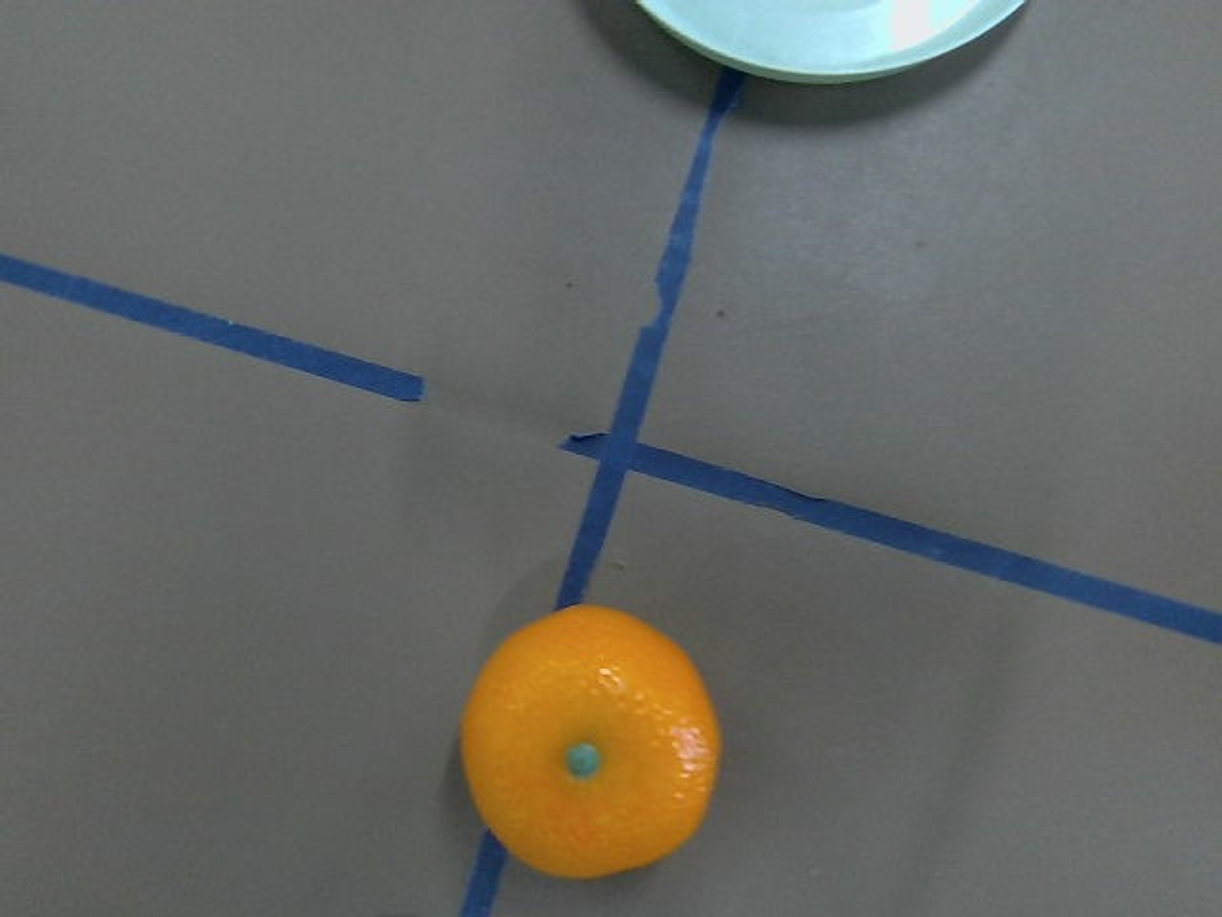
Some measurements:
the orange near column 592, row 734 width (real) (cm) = 7.1
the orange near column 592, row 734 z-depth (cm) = 23.9
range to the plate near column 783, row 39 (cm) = 31.5
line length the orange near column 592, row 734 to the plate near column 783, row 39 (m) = 0.246
